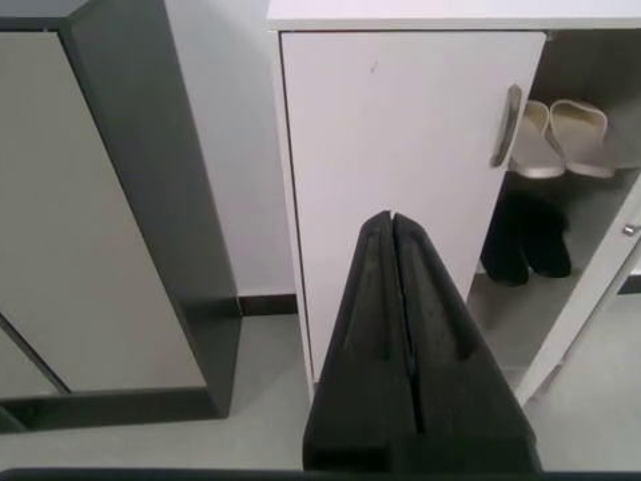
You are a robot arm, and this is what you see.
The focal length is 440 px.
1. Does the camera see the surface at (233,63) from a shorter distance than the surface at (237,315)? True or false?
true
2. Estimate the camera's range to the surface at (586,227). In cm, please. Leave out the unit.
65.3
3. The surface at (395,148) or the surface at (568,190), farther from camera?
surface at (568,190)
4. Length of the straight line joining the surface at (586,227) and the surface at (0,349), in cm? Leave out the unit.
89.5
5. What is the distance between the camera and the surface at (283,229), in cm? Leave out the unit.
86.0
6. camera to the surface at (0,349) distance pls
In cm, please. Leave out the unit.
65.9
